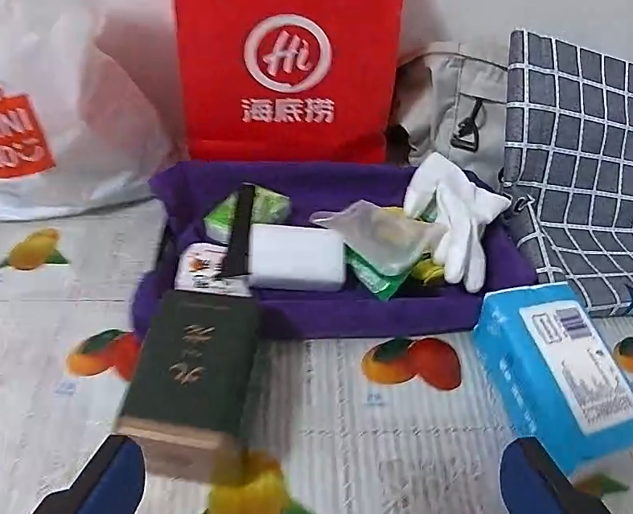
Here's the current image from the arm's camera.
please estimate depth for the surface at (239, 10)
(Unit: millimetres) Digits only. 439
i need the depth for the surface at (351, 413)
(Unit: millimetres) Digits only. 356
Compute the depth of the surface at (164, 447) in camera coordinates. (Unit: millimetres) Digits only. 273
